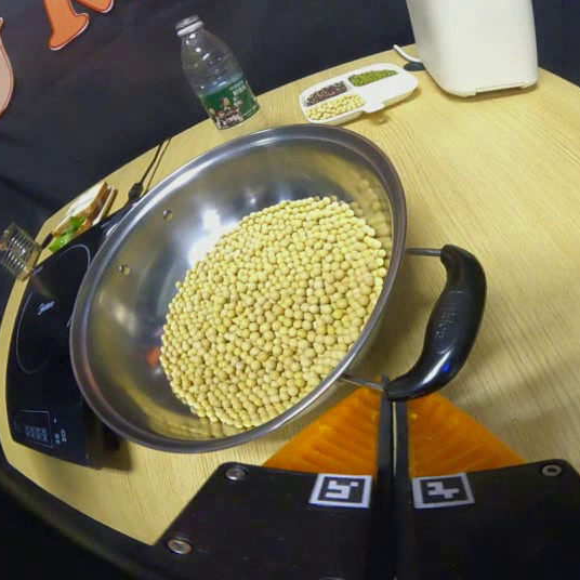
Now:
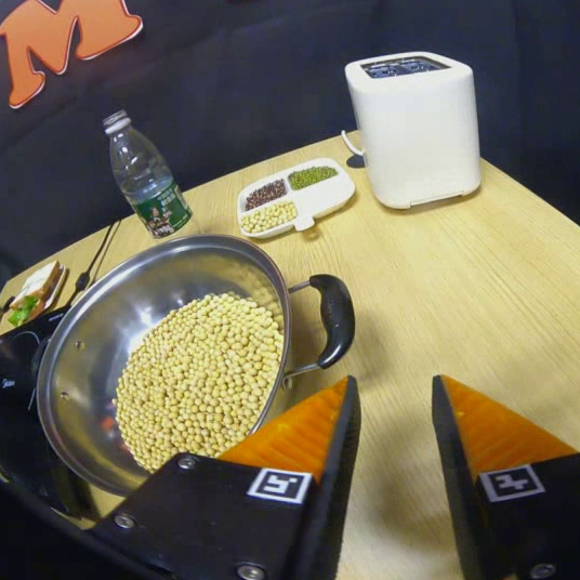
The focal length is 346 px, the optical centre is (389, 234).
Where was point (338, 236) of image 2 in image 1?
[406, 119]
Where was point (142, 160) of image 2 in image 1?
[212, 58]
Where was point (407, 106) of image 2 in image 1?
[468, 10]
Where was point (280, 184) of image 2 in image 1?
[341, 84]
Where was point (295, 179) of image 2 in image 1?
[356, 79]
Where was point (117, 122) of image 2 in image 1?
[189, 25]
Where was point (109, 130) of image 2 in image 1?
[181, 32]
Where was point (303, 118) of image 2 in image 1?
[354, 37]
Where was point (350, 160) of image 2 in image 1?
[407, 66]
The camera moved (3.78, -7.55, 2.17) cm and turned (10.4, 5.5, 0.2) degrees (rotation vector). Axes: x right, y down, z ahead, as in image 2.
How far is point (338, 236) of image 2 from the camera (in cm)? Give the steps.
Match in image 1: (406, 119)
Lens distortion: too large to triangulate
Depth ≈ 36.0 cm
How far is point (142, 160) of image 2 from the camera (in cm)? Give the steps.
Match in image 1: (212, 58)
Lens distortion: too large to triangulate
Depth ≈ 28.8 cm
